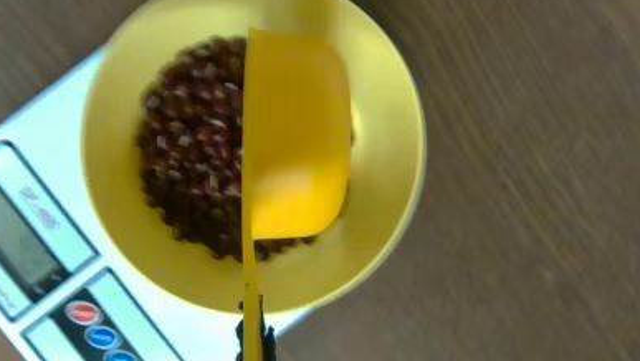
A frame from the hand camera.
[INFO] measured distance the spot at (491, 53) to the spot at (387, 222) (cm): 13.8
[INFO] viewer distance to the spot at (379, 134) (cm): 20.7
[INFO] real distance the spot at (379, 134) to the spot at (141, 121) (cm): 9.3
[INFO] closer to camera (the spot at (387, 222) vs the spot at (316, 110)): spot at (316, 110)
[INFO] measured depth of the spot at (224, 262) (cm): 22.1
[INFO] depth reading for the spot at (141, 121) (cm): 20.7
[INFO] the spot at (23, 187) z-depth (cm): 23.2
